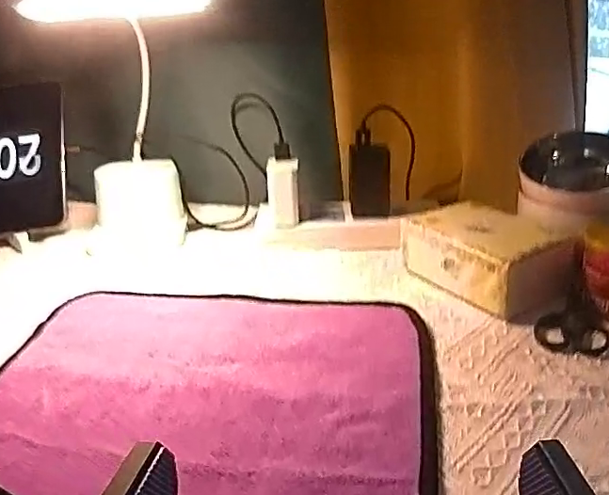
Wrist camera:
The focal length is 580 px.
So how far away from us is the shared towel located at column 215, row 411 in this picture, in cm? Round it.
34 centimetres
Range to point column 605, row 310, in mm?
413 millimetres
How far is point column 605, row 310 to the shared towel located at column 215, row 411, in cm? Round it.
31 centimetres
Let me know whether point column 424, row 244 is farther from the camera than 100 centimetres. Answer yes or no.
no
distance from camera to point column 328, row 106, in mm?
610 millimetres
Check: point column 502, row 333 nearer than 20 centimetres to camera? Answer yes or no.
no
